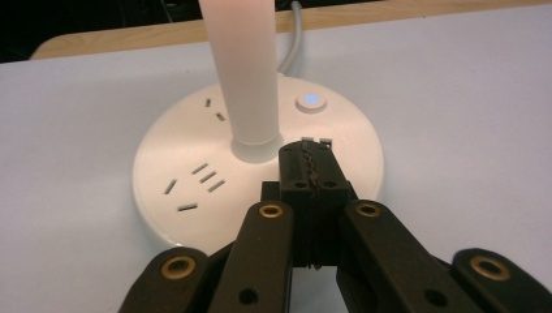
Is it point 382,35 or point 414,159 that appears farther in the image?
point 382,35

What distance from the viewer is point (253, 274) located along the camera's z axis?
0.171ft

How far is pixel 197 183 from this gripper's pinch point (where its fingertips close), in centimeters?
4.3

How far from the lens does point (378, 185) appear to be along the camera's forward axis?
0.375ft

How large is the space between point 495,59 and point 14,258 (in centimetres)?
33.2

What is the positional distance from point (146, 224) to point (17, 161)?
124mm

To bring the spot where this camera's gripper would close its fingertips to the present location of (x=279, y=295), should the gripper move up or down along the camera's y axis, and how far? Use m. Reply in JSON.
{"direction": "down", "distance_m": 0.017}

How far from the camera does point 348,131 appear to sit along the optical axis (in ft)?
0.440

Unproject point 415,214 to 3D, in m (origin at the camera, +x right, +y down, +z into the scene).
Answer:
(0.068, 0.028, 0.135)

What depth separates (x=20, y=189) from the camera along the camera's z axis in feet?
0.504

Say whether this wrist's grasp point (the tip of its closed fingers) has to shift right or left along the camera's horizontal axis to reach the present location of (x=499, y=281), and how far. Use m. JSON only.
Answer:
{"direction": "right", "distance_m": 0.031}

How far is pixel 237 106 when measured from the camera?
0.340 ft

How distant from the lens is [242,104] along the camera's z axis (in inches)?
4.03

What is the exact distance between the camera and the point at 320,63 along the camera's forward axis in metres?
0.226

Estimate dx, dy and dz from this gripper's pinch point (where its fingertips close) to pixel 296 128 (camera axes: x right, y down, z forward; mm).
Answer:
(0, -20, 23)

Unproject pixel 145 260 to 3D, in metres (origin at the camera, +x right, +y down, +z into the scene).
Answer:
(-0.058, 0.046, 0.125)

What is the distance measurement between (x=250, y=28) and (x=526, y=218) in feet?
0.497

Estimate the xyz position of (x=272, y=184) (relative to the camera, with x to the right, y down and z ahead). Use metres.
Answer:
(-0.001, 0.009, 0.093)

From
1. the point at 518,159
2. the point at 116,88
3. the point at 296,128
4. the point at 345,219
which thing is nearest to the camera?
the point at 345,219

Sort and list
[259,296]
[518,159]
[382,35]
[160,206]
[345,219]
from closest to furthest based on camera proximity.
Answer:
1. [259,296]
2. [345,219]
3. [160,206]
4. [518,159]
5. [382,35]

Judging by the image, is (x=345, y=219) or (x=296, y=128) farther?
(x=296, y=128)

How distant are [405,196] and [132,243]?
0.135m

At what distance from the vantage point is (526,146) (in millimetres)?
162

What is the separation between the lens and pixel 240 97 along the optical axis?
0.327ft

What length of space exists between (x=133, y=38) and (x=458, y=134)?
318 millimetres

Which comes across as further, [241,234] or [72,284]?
[72,284]

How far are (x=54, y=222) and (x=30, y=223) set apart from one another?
0.037ft
